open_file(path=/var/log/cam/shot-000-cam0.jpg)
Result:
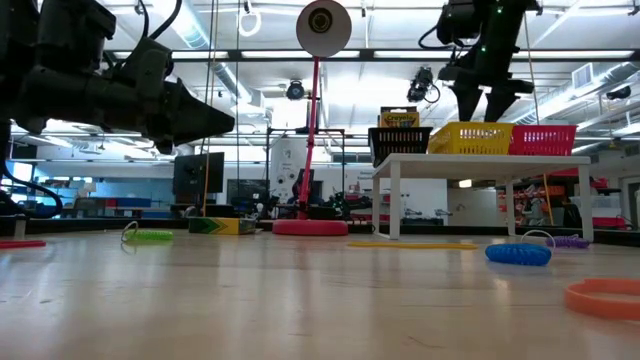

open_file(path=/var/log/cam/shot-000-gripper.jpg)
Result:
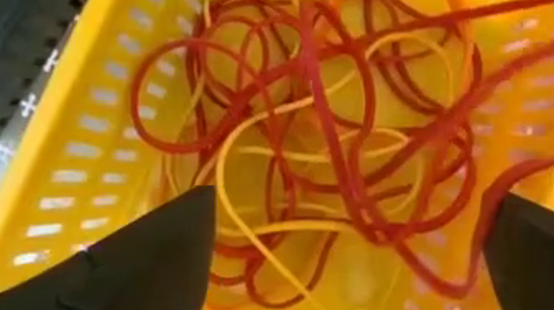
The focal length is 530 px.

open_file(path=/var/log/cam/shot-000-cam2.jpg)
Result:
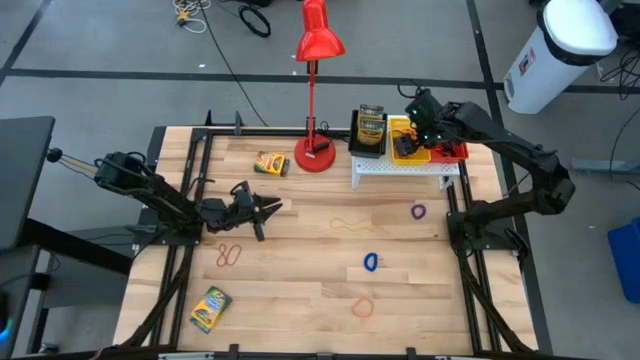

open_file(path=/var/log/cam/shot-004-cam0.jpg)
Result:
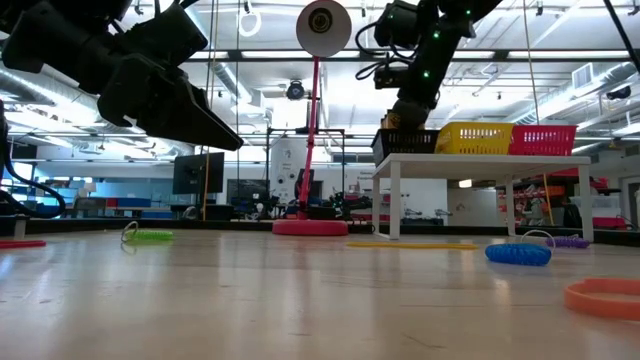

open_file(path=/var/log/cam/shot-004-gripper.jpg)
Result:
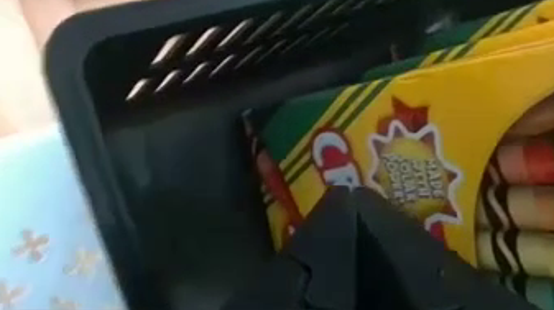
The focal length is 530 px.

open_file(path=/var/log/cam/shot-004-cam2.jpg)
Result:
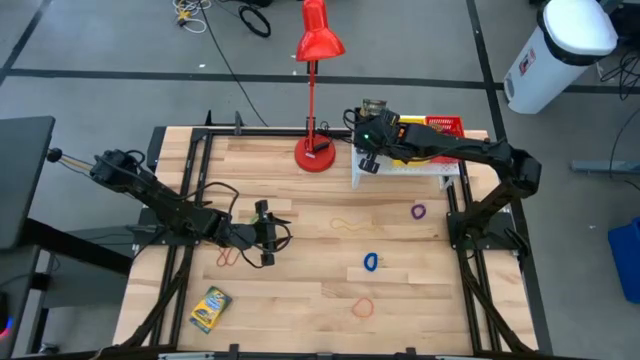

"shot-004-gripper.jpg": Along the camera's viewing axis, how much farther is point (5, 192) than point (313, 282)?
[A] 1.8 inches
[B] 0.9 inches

[A]

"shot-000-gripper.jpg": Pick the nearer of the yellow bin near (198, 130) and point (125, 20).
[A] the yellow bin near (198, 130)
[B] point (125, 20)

[B]

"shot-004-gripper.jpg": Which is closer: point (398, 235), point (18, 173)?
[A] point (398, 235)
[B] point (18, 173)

[A]

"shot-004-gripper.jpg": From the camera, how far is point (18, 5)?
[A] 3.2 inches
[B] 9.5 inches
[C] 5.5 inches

[B]

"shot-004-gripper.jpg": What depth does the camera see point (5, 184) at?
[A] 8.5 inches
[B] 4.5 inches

[B]

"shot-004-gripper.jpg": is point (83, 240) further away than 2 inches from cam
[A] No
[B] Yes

[B]

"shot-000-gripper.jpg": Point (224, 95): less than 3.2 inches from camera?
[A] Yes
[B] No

[B]

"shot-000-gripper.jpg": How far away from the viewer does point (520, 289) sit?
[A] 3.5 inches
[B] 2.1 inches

[A]

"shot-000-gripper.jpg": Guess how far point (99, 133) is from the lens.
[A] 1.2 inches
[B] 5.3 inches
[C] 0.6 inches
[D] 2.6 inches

[B]

